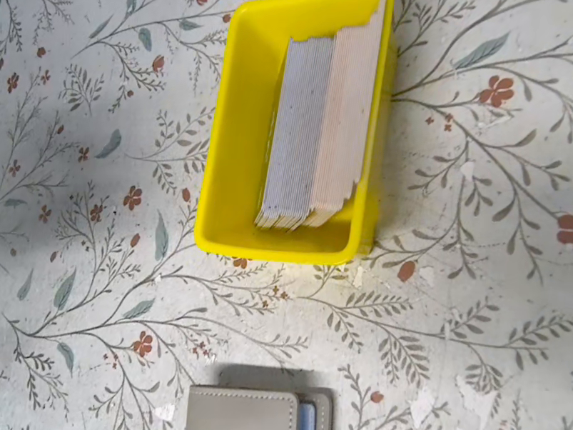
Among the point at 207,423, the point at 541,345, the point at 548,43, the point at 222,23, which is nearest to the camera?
the point at 541,345

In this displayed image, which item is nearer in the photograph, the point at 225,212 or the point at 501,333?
the point at 501,333

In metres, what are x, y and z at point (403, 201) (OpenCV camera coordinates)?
(0.062, -0.006, 0.246)

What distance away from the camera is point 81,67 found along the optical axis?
41.4 cm

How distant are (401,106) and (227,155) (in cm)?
9.8

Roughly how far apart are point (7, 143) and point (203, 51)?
0.692 ft

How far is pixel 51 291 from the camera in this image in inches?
14.68

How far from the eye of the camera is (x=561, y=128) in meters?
0.214

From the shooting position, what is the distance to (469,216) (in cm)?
22.6

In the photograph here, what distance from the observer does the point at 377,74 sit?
0.222m

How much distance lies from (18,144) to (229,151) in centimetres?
25.4

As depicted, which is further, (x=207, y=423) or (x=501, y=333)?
(x=207, y=423)

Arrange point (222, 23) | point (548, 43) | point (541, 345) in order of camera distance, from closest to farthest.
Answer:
point (541, 345) → point (548, 43) → point (222, 23)

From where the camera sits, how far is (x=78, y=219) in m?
0.375

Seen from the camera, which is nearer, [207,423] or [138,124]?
[207,423]

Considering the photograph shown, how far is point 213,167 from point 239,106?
37 millimetres

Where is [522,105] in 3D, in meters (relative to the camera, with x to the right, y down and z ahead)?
(0.115, -0.049, 0.226)

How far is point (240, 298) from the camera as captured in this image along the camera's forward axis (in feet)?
0.932

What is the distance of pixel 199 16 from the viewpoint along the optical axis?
0.358m

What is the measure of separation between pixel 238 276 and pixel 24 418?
20.2 centimetres

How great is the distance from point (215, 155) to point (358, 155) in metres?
0.086

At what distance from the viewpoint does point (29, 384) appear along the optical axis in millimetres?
363

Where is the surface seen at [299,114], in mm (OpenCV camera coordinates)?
(7, -45, 238)
